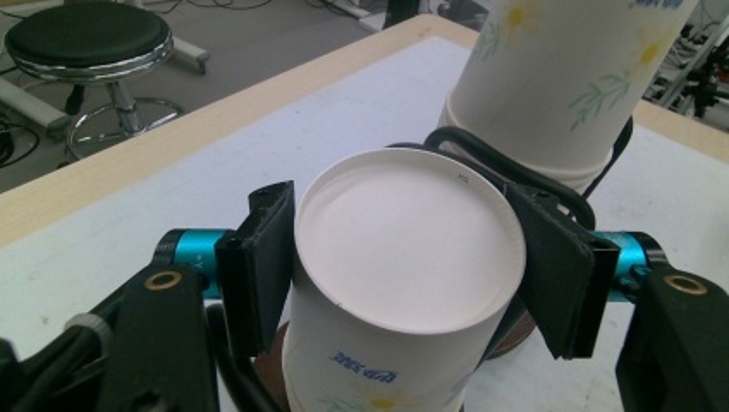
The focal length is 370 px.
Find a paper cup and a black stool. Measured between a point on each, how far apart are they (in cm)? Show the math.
Paper cup: at (568, 55), depth ≈ 11.4 cm
Black stool: at (86, 43), depth ≈ 78.9 cm
Gap across the image ≈ 72.1 cm
Depth gap = 78.9 - 11.4 = 67.5 cm
Distance = √(gap across the image² + depth gap²) = √(72.1² + 67.5²) = 98.8 cm
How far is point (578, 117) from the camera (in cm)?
12.4
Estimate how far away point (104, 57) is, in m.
0.775
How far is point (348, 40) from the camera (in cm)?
190.2
